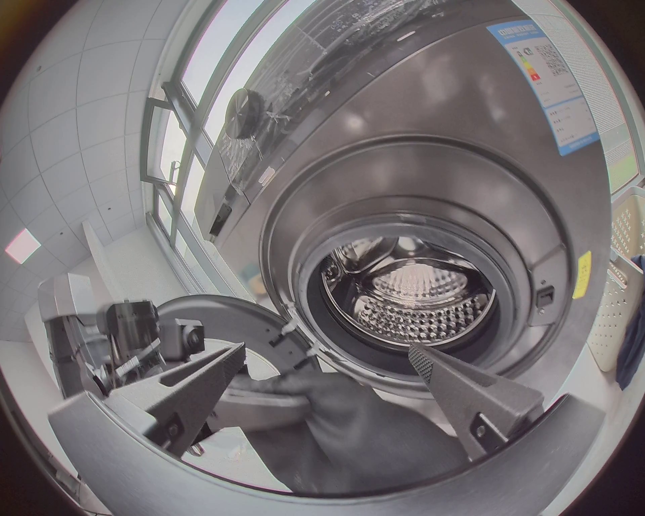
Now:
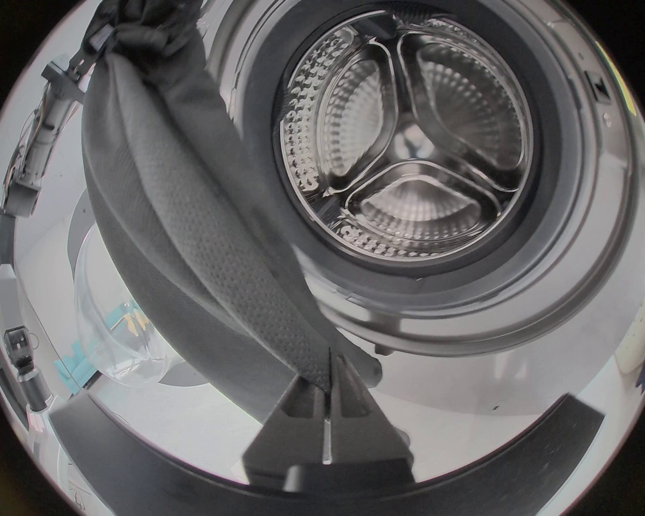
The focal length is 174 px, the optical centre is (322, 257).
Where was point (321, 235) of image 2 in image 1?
[359, 336]
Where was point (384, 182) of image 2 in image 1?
[391, 267]
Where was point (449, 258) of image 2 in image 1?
[443, 347]
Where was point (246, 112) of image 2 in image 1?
[309, 284]
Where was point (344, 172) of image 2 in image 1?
[357, 259]
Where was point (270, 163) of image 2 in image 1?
[320, 298]
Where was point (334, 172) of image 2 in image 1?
[348, 258]
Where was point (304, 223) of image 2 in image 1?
[347, 331]
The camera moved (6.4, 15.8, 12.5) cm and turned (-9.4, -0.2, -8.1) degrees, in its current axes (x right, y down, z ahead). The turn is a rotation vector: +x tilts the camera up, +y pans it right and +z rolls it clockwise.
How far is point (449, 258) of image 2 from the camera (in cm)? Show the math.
Same point in image 1: (443, 347)
Lens distortion: too large to triangulate
Depth ≈ 17.5 cm
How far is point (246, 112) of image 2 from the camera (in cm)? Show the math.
Same point in image 1: (309, 284)
Lens distortion: too large to triangulate
Depth ≈ 15.1 cm
